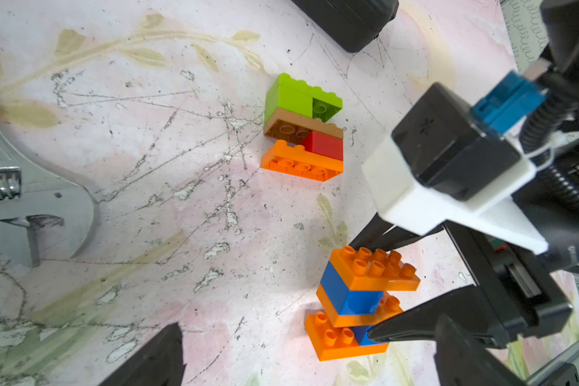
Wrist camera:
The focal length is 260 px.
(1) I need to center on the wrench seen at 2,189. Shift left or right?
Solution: Left.
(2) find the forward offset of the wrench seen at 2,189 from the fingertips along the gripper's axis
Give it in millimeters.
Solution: 57 mm.
